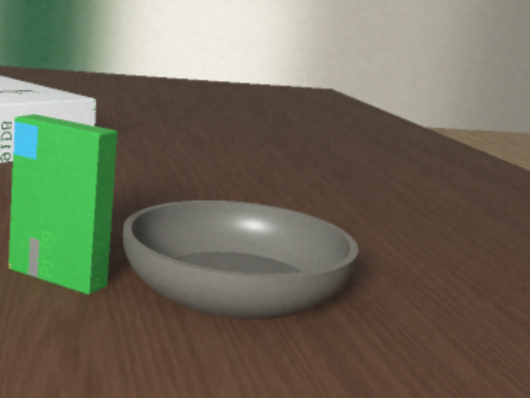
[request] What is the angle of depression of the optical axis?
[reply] About 15 degrees.
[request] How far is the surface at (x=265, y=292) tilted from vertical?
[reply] About 12 degrees.
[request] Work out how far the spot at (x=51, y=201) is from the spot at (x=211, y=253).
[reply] About 9.2cm.
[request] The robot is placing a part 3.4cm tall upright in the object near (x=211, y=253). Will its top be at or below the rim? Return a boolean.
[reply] False
